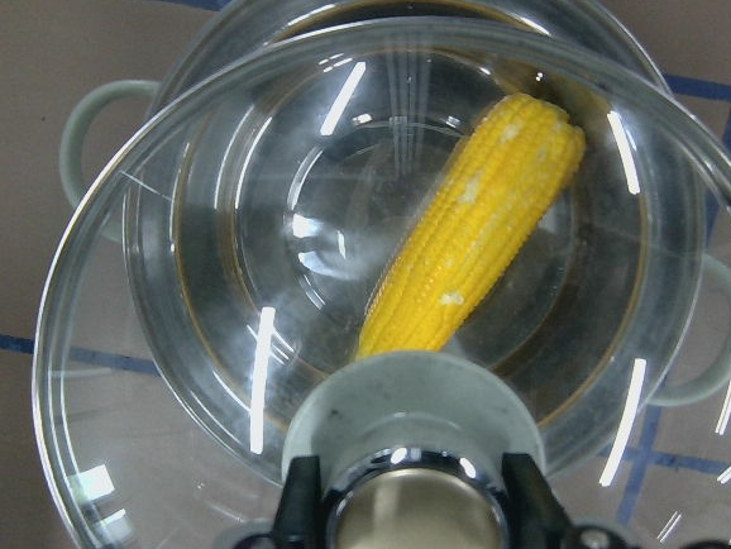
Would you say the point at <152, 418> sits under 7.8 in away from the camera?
No.
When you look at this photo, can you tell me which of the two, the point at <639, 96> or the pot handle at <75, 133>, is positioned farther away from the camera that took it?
The pot handle at <75, 133>.
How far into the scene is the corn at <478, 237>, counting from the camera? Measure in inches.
Approximately 11.1 in.
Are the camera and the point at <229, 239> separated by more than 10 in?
Yes.
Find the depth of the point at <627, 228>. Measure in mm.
270 mm.
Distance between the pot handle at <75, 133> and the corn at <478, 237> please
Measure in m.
My estimate is 0.189 m.
